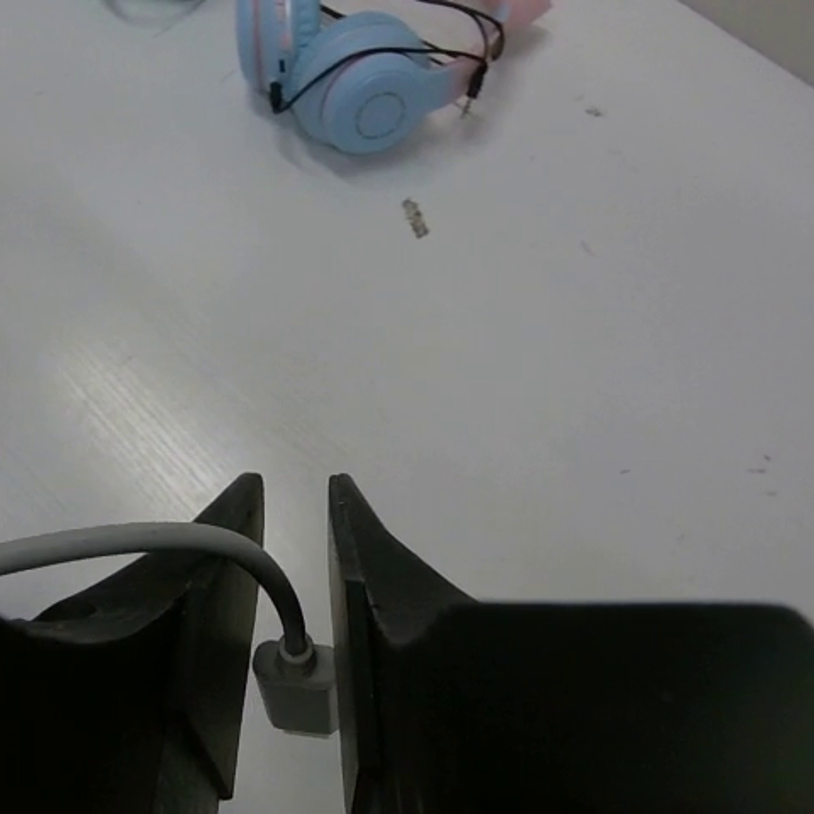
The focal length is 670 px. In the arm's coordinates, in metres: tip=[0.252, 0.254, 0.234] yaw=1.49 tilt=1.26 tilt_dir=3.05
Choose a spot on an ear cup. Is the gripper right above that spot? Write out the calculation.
Ear cup: pixel (277, 29)
Where the gripper would land: (300, 596)
Error right in the image ~ -0.018 m
Error up in the image ~ 0.326 m
Image right, in the arm's axes = (cos(yaw), sin(yaw)) = (cos(1.49), sin(1.49)) = (0.081, 0.997)
Image up, in the arm's axes = (-sin(yaw), cos(yaw)) = (-0.997, 0.081)
Move = error right * image right + error up * image up = -0.018 * (0.081, 0.997) + 0.326 * (-0.997, 0.081) = (-0.326, 0.008) m
New position = tip + move = (0.252, 0.254) + (-0.326, 0.008) = (-0.074, 0.262) m
Length of the move = sqrt((-0.326)**2 + 0.008**2) = 0.326 m
Lined up (within 0.02 m)? 0.326 >= 0.02, so no
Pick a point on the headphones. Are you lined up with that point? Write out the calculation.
Headphones: pixel (360, 80)
Where the gripper would land: (300, 596)
Error right in the image ~ 0.031 m
Error up in the image ~ 0.284 m
Image right, in the arm's axes = (cos(yaw), sin(yaw)) = (cos(1.49), sin(1.49)) = (0.081, 0.997)
Image up, in the arm's axes = (-sin(yaw), cos(yaw)) = (-0.997, 0.081)
Move = error right * image right + error up * image up = 0.031 * (0.081, 0.997) + 0.284 * (-0.997, 0.081) = (-0.281, 0.054) m
New position = tip + move = (0.252, 0.254) + (-0.281, 0.054) = (-0.029, 0.308) m
Length of the move = sqrt((-0.281)**2 + 0.054**2) = 0.286 m
Lined up (within 0.02 m)? 0.286 >= 0.02, so no
